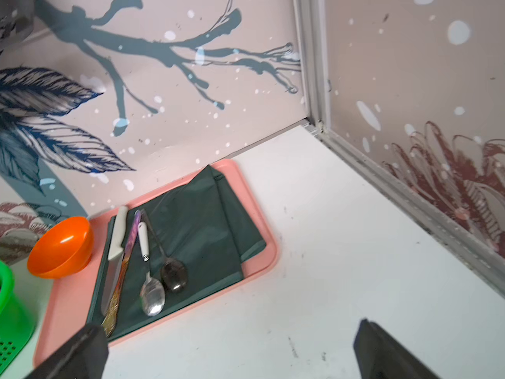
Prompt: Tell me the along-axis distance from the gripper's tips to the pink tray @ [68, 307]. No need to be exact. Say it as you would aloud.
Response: Two hundred thirty-one millimetres

